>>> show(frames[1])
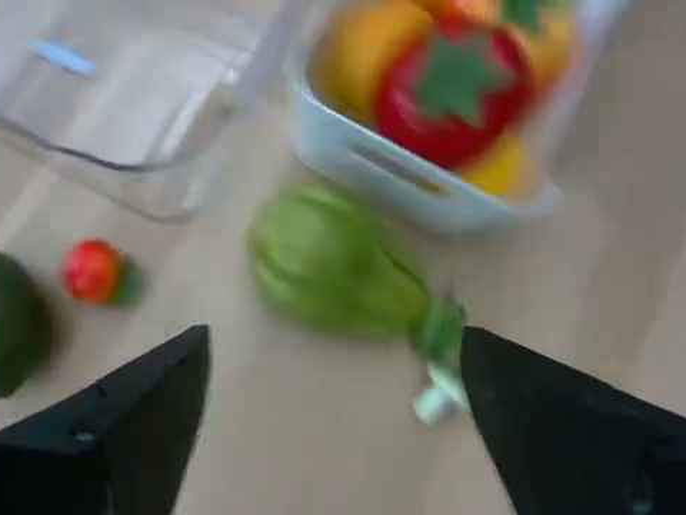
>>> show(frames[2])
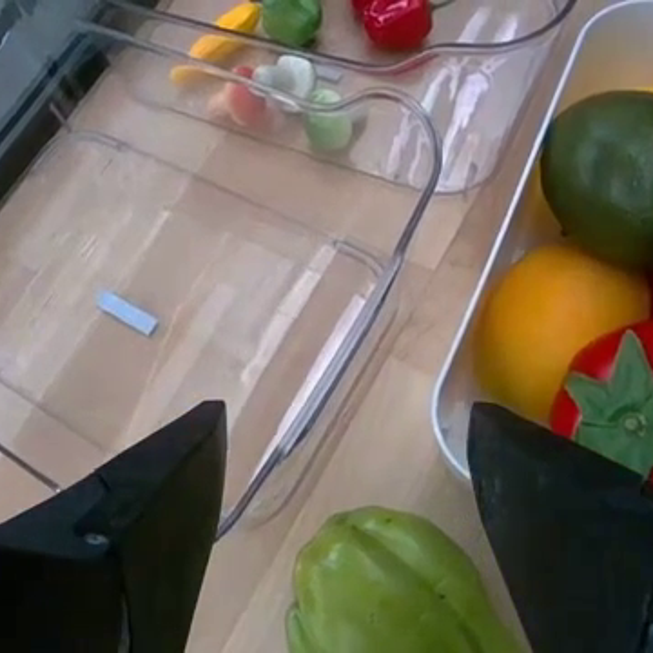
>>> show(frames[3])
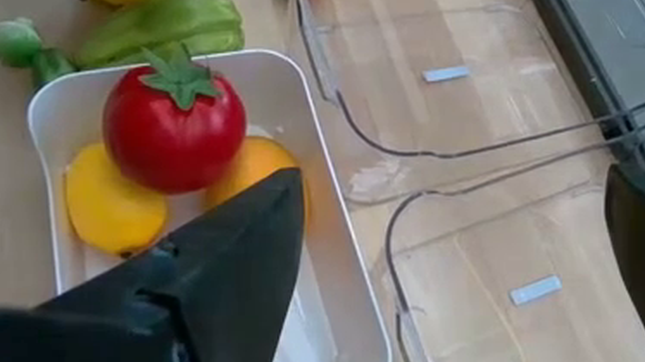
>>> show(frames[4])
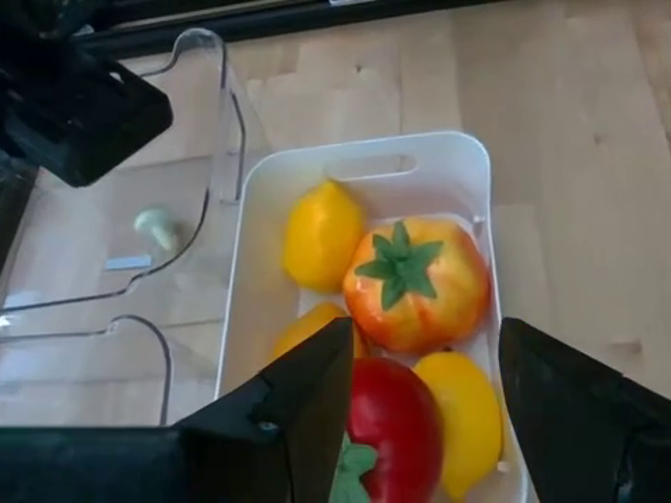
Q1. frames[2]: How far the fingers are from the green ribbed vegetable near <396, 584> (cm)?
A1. 10.5 cm

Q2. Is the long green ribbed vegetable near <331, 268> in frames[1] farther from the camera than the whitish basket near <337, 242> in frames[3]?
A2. Nope

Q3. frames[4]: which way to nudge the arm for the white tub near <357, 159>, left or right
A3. Left

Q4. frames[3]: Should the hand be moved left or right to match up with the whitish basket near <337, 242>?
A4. Left

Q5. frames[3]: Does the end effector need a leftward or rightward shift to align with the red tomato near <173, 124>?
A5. Left

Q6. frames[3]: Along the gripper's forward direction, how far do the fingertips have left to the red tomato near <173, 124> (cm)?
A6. 14.5 cm

